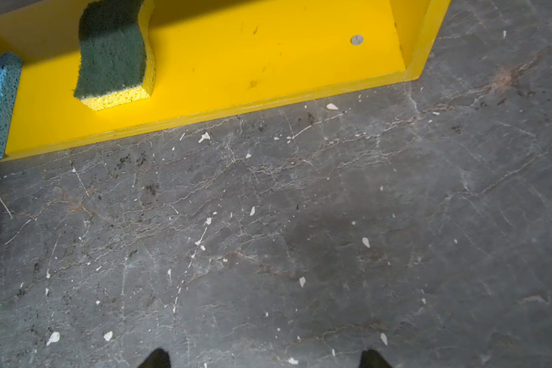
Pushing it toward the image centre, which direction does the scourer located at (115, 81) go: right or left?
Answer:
Right
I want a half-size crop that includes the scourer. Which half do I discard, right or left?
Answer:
Right
